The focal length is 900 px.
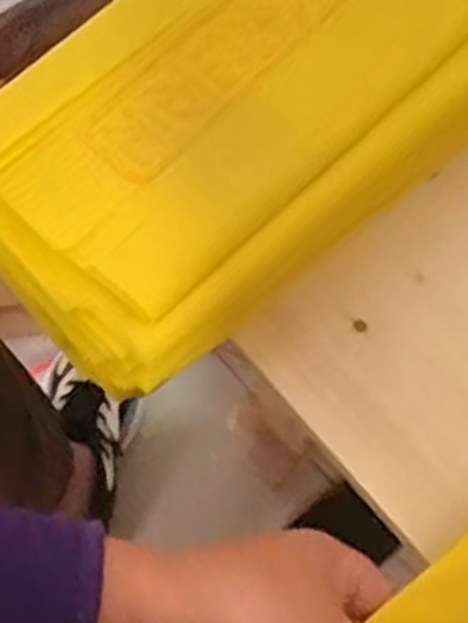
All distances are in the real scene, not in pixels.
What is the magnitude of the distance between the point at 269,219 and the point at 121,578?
16.6 cm

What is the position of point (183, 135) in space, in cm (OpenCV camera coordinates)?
(-2.3, -8.1, 40.9)

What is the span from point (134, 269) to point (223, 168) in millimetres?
64

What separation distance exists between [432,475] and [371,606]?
0.088 metres

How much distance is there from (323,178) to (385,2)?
0.111 metres

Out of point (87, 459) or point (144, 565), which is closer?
point (144, 565)

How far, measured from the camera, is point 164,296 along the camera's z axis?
379 mm

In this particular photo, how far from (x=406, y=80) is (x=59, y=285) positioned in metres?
0.194

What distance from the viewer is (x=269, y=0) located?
443 millimetres

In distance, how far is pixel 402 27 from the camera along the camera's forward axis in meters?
0.447

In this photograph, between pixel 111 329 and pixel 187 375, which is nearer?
pixel 111 329

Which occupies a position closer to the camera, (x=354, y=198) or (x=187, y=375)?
(x=354, y=198)

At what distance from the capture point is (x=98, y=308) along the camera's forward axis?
382 millimetres

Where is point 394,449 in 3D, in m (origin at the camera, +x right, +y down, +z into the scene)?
(0.079, 0.069, 0.460)

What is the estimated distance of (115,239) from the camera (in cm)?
38.5

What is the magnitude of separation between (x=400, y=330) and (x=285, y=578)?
0.572 feet

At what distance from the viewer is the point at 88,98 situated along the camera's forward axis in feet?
1.326

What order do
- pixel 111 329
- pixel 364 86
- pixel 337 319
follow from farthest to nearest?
pixel 337 319, pixel 364 86, pixel 111 329

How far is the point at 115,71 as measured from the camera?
41.2 centimetres

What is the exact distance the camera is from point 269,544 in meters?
0.360

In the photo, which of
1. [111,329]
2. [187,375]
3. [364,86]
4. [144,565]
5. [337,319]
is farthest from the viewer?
[187,375]

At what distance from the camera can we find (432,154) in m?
0.475

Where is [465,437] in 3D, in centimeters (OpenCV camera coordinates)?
(11.6, 6.3, 46.5)
